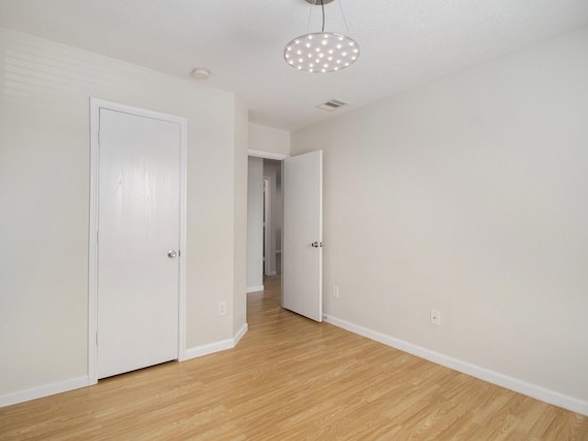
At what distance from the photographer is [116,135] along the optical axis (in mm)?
2469

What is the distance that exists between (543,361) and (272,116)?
338 cm

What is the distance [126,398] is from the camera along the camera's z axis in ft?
7.20

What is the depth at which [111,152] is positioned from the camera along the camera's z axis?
2444mm

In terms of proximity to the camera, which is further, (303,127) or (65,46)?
(303,127)

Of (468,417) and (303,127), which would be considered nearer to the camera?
(468,417)

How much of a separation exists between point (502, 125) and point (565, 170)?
54cm

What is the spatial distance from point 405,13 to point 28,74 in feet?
8.31

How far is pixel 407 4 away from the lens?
6.03 ft

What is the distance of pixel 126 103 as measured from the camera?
2.52 metres

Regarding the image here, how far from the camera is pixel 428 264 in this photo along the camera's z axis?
114 inches

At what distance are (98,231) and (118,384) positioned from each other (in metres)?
1.17

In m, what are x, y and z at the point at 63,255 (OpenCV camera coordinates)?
(-1.66, 0.25, 2.25)

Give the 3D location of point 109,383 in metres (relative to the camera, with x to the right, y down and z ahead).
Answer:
(-1.41, 1.24, 2.38)

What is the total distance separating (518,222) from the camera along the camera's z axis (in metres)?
2.34

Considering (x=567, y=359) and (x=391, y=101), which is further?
(x=391, y=101)

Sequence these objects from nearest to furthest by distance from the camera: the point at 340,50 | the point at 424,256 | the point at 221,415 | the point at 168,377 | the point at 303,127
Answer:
the point at 340,50
the point at 221,415
the point at 168,377
the point at 424,256
the point at 303,127

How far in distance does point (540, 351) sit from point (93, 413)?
10.0 feet

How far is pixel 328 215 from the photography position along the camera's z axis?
12.9 feet

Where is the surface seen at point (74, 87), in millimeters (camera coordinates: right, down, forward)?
(-1622, -987, 2304)

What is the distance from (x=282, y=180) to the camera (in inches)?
174

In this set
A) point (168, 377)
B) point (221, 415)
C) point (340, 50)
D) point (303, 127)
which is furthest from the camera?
point (303, 127)

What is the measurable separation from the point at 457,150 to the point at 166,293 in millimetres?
2776
